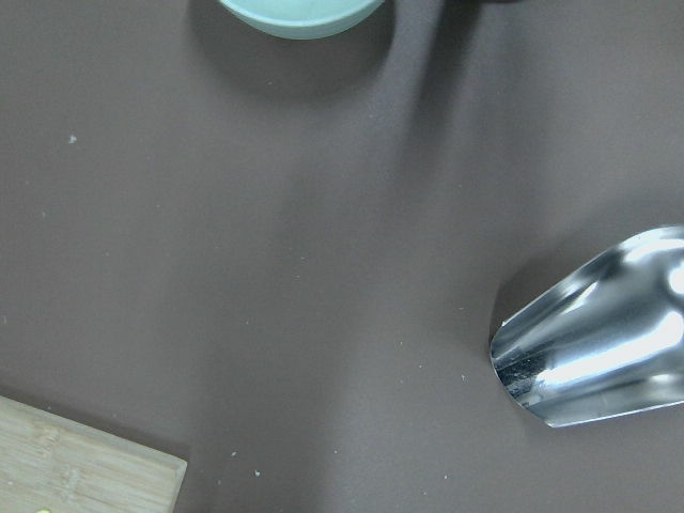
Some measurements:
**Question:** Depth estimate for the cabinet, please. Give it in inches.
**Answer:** Not in view

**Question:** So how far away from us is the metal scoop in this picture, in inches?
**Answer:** 11.2 inches

